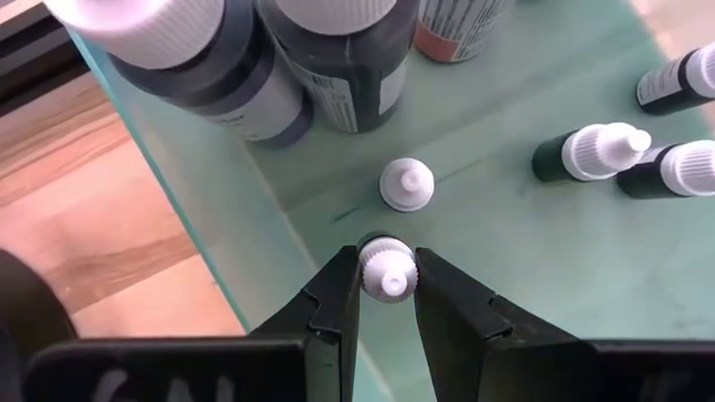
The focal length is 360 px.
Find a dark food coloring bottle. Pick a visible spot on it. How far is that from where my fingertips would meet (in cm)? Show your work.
Where the fingertips would meet: pixel (393, 268), depth ≈ 11.0 cm
Dark food coloring bottle: pixel (599, 150), depth ≈ 10.8 cm
Forward = object depth - fingertip depth = 10.8 - 11.0 = -0.2 cm
Right of the fingertips ≈ 6.2 cm
Down from the fingertips ≈ -3.6 cm
Total distance = sqrt(forward^2 + right^2 + down^2) = sqrt((-0.2)^2 + 6.2^2 + (-3.6)^2) = 7.2 cm
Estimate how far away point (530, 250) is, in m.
0.149
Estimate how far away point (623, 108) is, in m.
0.147
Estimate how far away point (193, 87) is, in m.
0.077
